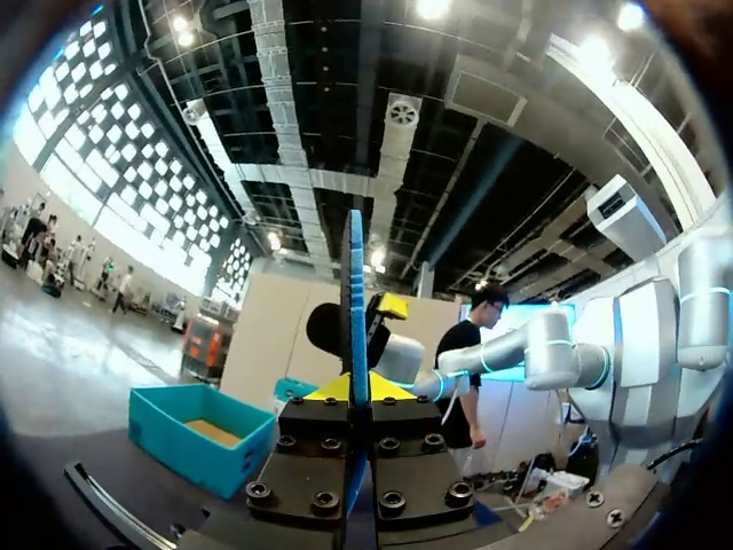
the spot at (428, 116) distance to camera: 155.8in
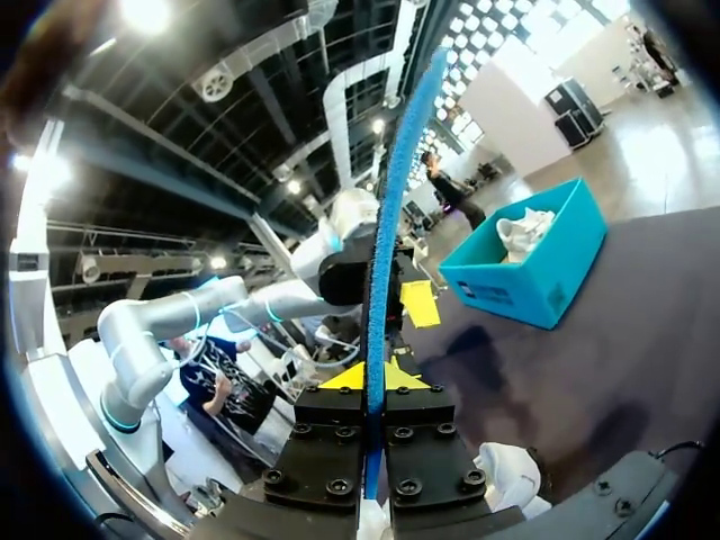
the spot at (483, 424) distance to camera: 10.9in
